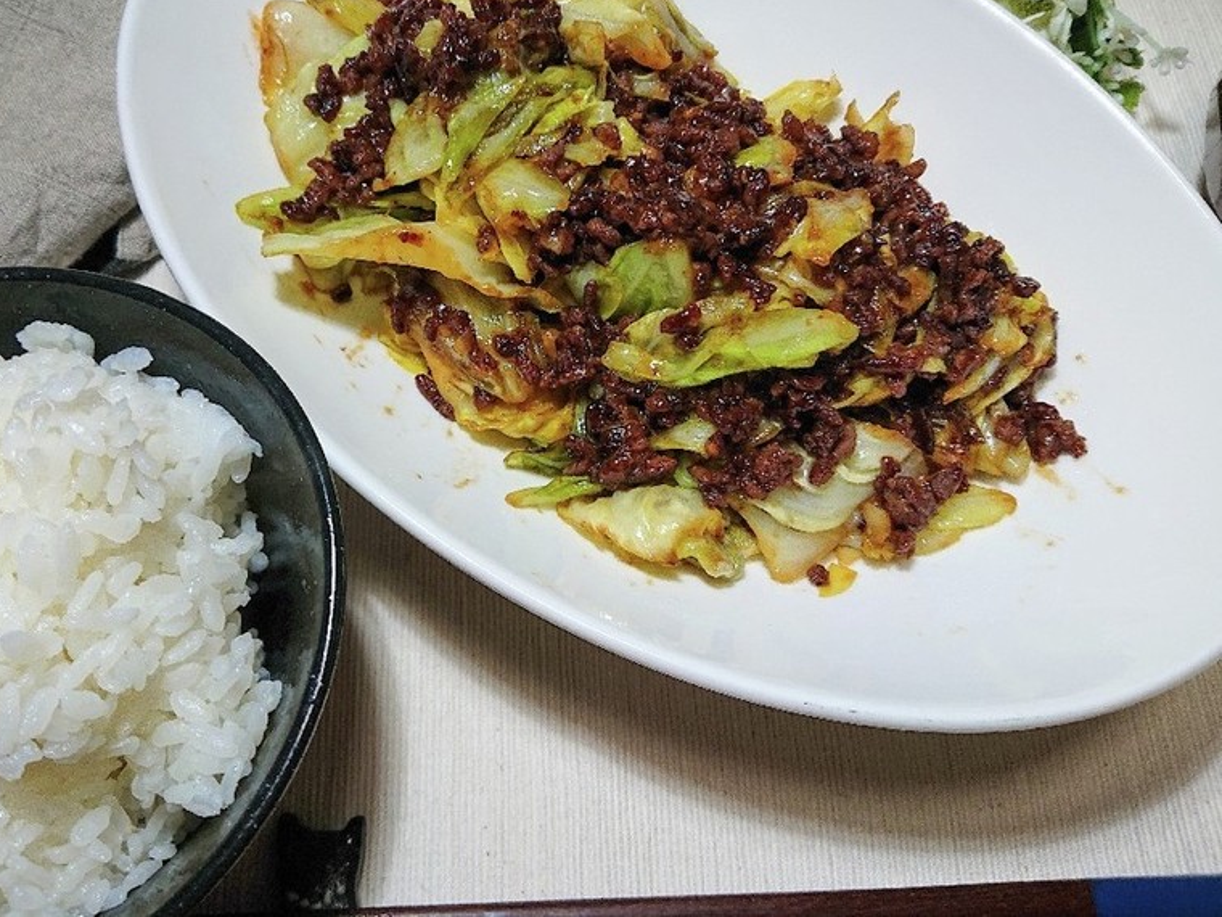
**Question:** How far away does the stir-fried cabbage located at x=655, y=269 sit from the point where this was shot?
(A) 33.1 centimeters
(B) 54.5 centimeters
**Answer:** (A) 33.1 centimeters

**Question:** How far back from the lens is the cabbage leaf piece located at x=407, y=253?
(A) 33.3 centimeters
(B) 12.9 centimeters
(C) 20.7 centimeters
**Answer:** (A) 33.3 centimeters

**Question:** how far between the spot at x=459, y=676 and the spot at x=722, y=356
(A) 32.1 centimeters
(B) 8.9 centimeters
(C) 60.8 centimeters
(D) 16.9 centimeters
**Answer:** (B) 8.9 centimeters

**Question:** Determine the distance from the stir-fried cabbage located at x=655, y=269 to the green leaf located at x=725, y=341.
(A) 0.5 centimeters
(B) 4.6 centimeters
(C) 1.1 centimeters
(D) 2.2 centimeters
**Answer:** (D) 2.2 centimeters

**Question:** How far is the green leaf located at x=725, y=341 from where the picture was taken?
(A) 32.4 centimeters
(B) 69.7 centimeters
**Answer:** (A) 32.4 centimeters

